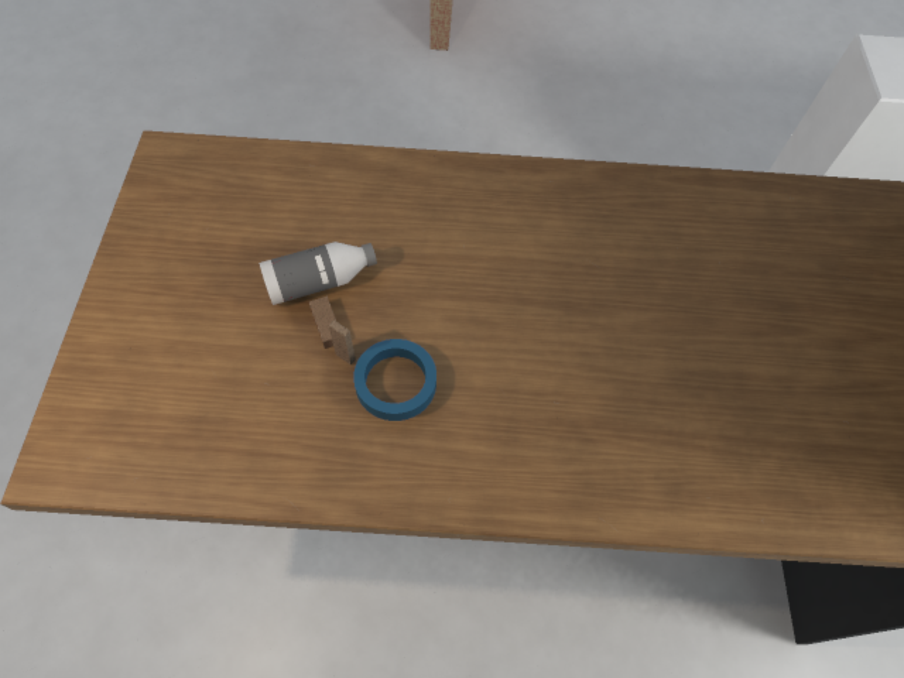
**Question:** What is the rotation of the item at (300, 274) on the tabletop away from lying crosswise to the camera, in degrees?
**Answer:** 21

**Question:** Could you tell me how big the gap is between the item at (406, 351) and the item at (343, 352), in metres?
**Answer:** 0.01

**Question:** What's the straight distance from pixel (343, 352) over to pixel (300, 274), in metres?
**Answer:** 0.12

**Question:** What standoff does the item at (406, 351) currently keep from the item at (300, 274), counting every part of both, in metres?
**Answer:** 0.10

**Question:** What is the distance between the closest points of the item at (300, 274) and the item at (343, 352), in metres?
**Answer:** 0.08

